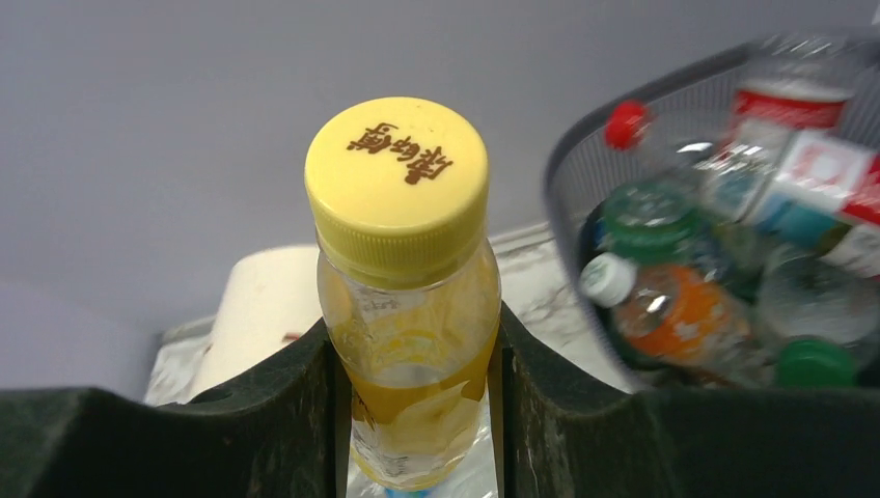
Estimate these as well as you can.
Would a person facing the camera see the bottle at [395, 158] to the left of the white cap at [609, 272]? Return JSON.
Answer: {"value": "no"}
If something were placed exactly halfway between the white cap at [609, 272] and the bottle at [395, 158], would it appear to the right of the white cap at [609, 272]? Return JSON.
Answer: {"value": "no"}
